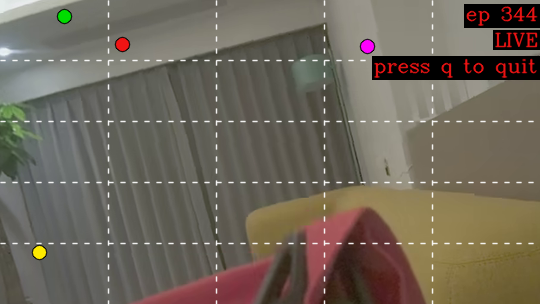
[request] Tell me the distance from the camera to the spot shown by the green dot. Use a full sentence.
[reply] The spot shown by the green dot appears at a camera distance of 3.47 metres.
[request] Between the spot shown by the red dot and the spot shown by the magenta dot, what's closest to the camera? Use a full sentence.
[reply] Of the spot shown by the red dot and the spot shown by the magenta dot, nearest the camera position is the spot shown by the magenta dot.
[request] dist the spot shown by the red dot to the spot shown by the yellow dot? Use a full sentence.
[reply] The Euclidean distance from the spot shown by the red dot to the spot shown by the yellow dot measures 2.02 metres.
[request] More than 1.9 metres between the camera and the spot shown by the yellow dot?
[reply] Yep
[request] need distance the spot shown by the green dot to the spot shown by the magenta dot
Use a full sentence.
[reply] In the real scene, the spot shown by the green dot and the spot shown by the magenta dot are separated by 2.45 metres, point to point.
